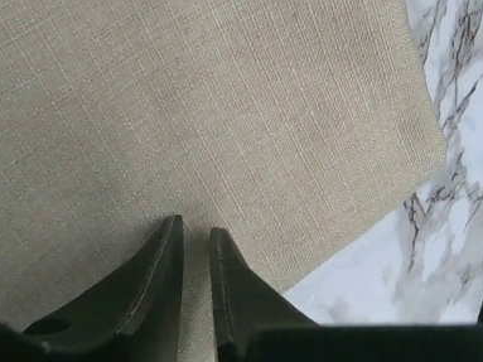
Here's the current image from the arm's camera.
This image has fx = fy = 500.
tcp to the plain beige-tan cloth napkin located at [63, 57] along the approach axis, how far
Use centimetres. 2.6
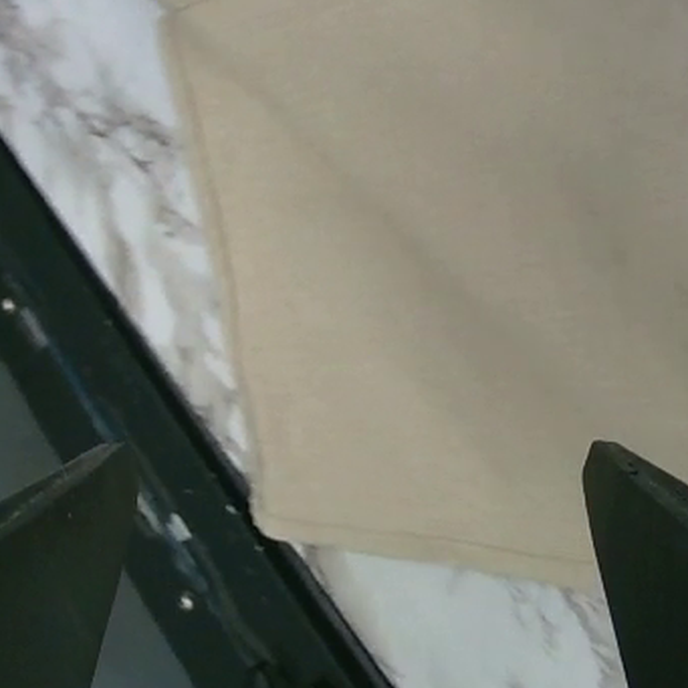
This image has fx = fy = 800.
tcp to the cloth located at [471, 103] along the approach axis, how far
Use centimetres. 16.4
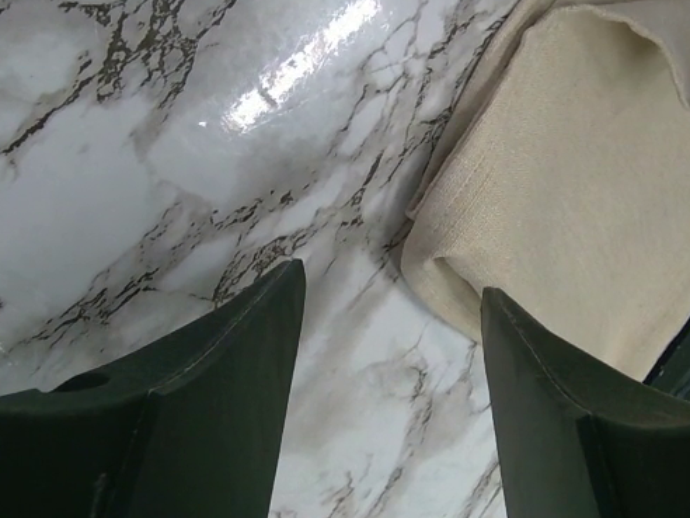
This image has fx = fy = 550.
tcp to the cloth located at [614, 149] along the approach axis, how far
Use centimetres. 12.4
